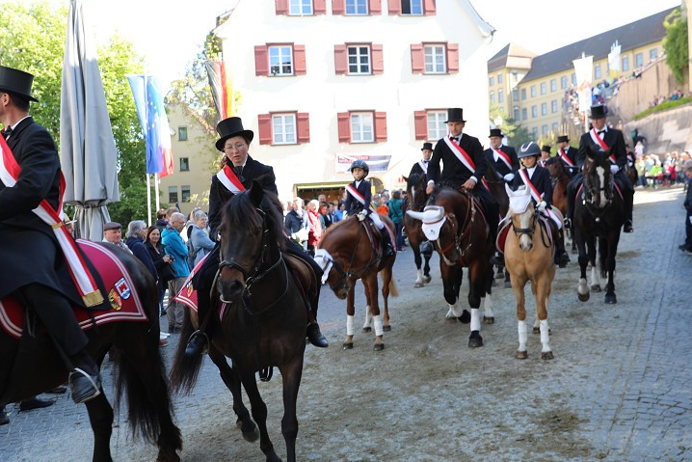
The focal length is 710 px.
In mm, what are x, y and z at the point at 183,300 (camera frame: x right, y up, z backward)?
(-1330, -568, -5734)

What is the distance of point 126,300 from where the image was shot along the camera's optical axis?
522 centimetres

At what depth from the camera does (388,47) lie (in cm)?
3485

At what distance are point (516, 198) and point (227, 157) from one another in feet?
12.4

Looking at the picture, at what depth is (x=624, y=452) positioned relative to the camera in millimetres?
5289

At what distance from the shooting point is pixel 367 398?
7297 millimetres

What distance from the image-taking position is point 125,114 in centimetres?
3893

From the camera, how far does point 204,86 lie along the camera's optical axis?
110 feet

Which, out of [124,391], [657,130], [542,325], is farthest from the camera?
[657,130]

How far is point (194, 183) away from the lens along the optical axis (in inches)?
2354

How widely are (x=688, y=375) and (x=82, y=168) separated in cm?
747

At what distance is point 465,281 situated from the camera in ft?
49.7

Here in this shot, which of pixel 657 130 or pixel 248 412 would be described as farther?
pixel 657 130

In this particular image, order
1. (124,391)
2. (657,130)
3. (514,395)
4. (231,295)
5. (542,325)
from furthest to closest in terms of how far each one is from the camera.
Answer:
1. (657,130)
2. (542,325)
3. (514,395)
4. (124,391)
5. (231,295)

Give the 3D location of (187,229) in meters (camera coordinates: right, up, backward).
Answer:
(-3.20, 0.04, -14.22)

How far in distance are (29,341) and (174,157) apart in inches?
2236

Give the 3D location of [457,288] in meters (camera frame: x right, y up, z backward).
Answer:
(1.69, -0.89, -10.88)

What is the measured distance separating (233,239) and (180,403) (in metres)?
4.00

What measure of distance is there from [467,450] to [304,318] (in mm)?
1685

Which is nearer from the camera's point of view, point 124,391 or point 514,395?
point 124,391

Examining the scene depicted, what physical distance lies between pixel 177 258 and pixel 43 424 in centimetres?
534

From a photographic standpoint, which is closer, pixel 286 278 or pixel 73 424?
pixel 286 278

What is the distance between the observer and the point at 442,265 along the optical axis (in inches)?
405
